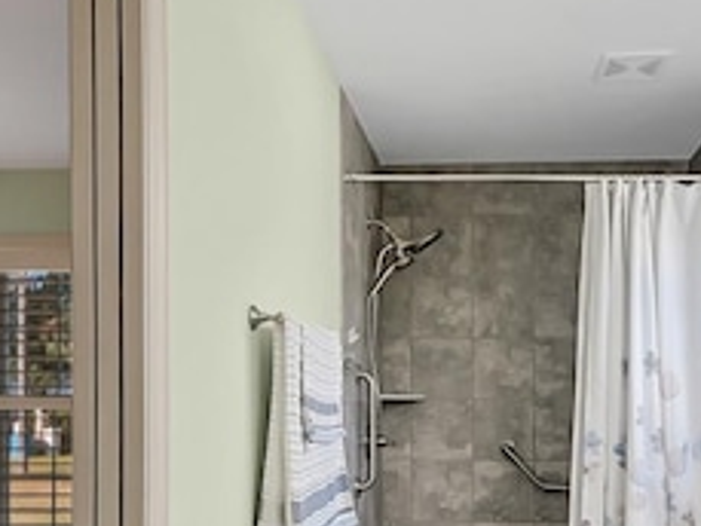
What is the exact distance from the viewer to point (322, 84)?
300 cm

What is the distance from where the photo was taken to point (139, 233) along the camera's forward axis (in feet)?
4.72

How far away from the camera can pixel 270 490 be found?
6.52ft

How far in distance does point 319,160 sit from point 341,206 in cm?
39

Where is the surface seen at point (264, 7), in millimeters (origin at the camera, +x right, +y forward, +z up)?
(-182, 2266, 575)

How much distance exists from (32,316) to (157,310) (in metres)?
3.32

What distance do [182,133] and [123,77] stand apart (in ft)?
0.53

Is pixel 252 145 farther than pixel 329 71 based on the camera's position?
No

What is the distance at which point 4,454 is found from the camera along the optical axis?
14.6 ft

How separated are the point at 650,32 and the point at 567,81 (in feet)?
1.48

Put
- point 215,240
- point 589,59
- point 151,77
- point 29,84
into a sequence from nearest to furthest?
1. point 151,77
2. point 215,240
3. point 589,59
4. point 29,84

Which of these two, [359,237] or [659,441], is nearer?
[659,441]

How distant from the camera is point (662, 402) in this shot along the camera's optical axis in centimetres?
314

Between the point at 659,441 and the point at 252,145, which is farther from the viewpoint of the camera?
the point at 659,441

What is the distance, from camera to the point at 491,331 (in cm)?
406

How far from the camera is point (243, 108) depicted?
2027 millimetres

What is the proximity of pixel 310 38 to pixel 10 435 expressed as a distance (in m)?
2.68

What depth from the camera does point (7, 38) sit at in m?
3.10

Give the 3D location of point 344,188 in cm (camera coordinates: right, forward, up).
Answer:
(0, 341, 26)

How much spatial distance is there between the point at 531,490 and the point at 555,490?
0.11 meters

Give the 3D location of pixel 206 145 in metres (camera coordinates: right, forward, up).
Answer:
(-0.25, 1.75, 0.20)

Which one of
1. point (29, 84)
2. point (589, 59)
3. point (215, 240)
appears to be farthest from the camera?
point (29, 84)

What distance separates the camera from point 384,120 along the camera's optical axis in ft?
12.1
